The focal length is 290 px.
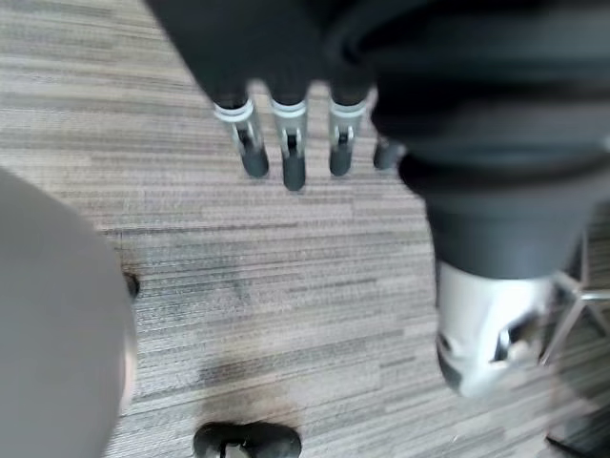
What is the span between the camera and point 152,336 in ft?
1.584

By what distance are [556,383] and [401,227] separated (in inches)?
24.73

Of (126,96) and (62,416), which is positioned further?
(126,96)

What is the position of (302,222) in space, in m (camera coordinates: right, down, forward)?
(-0.027, -0.032, 0.607)

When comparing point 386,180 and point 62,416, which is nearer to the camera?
point 62,416

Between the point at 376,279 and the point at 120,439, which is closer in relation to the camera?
the point at 120,439

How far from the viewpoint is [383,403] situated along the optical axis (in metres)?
0.605

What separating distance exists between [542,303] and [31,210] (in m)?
0.291

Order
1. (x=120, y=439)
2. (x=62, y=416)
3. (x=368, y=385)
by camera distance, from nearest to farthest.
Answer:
(x=62, y=416)
(x=120, y=439)
(x=368, y=385)

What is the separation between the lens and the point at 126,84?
53.1 cm

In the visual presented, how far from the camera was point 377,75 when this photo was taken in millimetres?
67

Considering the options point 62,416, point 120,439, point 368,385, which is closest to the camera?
point 62,416

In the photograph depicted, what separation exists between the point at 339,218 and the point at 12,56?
0.649m

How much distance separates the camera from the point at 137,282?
0.487 m

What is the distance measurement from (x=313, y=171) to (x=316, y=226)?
12.4cm

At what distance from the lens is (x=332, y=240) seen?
0.624 m

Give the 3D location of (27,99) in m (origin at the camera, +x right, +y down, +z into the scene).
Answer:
(-0.482, -0.230, 0.473)

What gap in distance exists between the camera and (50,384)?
16.4cm

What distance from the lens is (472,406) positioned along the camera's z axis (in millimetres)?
683

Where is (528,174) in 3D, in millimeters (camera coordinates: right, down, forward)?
(50, -15, 69)

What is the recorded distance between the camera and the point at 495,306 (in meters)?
0.100

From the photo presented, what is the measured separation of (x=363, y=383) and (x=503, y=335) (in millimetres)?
556
